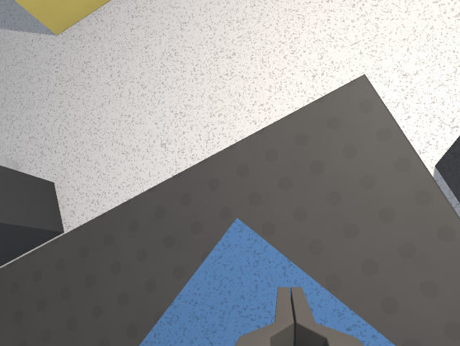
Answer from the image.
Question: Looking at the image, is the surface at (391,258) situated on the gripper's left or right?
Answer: right

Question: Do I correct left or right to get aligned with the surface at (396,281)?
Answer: right

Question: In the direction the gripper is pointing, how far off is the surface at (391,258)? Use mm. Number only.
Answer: 144

